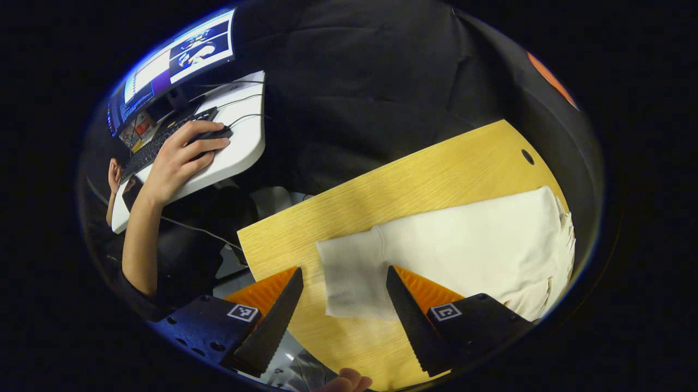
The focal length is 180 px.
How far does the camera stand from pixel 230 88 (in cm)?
39.5

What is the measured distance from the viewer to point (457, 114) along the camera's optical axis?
1.745 feet

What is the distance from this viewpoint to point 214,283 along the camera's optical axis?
1.191ft

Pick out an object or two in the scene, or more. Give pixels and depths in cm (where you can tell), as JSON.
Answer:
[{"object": "white desk", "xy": [240, 147], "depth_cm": 21.6}, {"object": "monitor", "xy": [174, 60]}, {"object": "cream long-sleeved garment", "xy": [479, 245], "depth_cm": 14.7}, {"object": "wooden table", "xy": [392, 179], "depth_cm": 17.9}, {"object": "ribbed cuff", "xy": [352, 281], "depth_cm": 13.7}]

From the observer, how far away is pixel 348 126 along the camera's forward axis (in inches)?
27.90

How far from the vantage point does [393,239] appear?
0.15 meters

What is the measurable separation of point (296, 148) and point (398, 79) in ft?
2.04

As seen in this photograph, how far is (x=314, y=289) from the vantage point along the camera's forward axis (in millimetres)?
133

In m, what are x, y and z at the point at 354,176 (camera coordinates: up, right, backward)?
(0.150, 0.038, -0.969)

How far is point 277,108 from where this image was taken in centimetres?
62.8

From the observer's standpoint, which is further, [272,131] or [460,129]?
[272,131]

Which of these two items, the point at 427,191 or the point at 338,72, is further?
the point at 338,72

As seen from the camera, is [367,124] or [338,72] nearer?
[338,72]

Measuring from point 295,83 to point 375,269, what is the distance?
73.1cm

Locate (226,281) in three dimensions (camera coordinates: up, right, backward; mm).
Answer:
(-280, -368, -374)

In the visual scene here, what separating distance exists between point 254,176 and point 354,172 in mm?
604

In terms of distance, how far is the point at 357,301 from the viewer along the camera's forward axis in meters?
0.13

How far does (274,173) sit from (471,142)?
101.0cm
